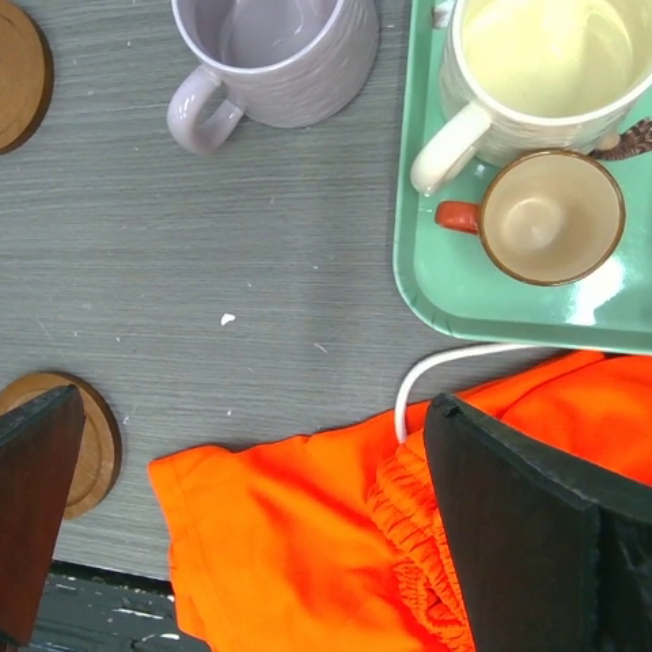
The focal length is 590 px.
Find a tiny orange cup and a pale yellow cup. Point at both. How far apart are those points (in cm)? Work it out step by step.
Tiny orange cup: at (544, 215), depth ≈ 32.4 cm
Pale yellow cup: at (561, 55), depth ≈ 31.8 cm
Gap across the image ≈ 8.7 cm
Depth gap = 32.4 − 31.8 = 0.6 cm
Total distance = √(gap across the image² + depth gap²) = √(8.7² + 0.6²) = 8.7 cm
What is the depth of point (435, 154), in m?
0.275
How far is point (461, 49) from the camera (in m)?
0.258
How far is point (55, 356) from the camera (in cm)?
43.1
